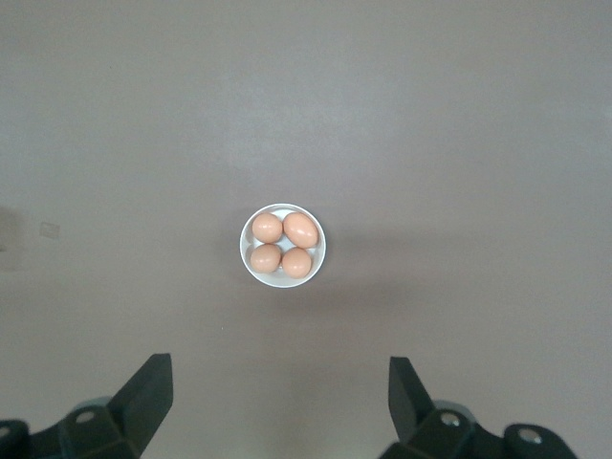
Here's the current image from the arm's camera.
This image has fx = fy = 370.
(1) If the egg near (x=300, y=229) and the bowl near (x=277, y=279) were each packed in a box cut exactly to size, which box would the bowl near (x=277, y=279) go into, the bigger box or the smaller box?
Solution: the bigger box
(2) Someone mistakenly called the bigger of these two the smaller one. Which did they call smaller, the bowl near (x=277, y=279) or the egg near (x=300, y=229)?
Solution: the bowl
